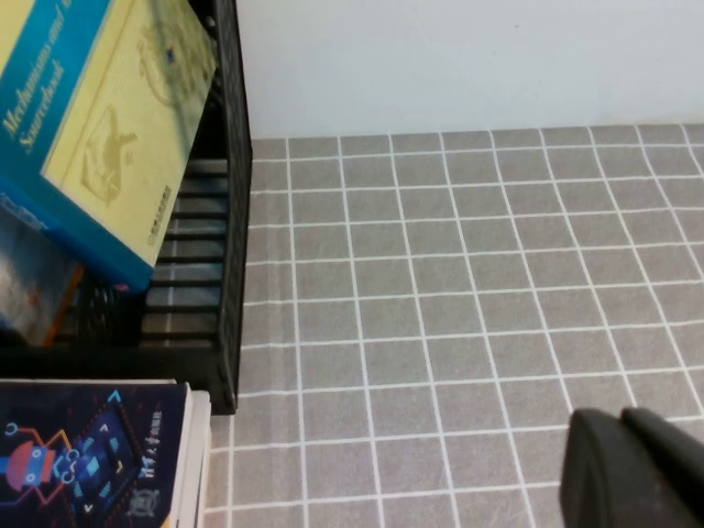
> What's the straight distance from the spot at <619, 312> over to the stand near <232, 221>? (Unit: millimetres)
~311 millimetres
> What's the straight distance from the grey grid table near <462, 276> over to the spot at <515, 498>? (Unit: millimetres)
~180 millimetres
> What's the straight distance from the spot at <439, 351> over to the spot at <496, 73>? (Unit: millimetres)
~260 millimetres
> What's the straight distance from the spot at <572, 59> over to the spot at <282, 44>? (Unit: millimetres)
~254 millimetres
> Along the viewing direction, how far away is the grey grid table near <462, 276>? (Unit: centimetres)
~54.5 centimetres
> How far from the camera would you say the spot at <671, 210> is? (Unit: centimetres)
~59.9 centimetres
